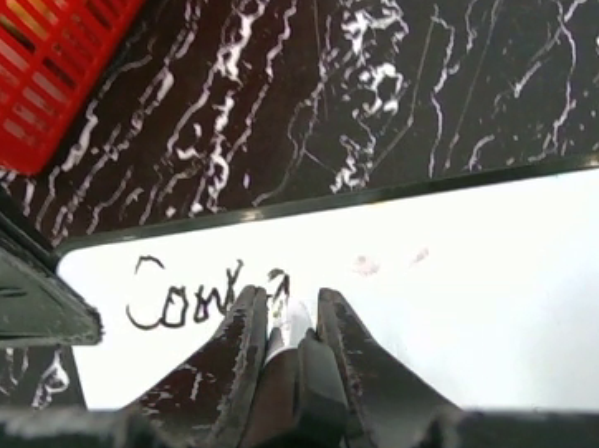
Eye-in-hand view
**In this picture, how far from the camera is the spot at pixel [186, 162]? Give it in millimeters. Answer in JSON.**
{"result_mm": 470}

**Find the distance between the spot at pixel [121, 240] and the spot at pixel [171, 28]. Give it in millimeters. Answer in JSON.**
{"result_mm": 338}

**Would you say the spot at pixel [17, 381] lies more than 1000mm from where the camera is? Answer in JSON.**
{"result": false}

**Measure how far the spot at pixel [174, 63] and the spot at pixel [186, 162] are from each other. Give it in millimeters. Answer in JSON.**
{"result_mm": 103}

**Which has the larger distance to the camera, the spot at pixel [174, 63] or the spot at pixel [522, 222]? Answer in JSON.**
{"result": "spot at pixel [174, 63]"}

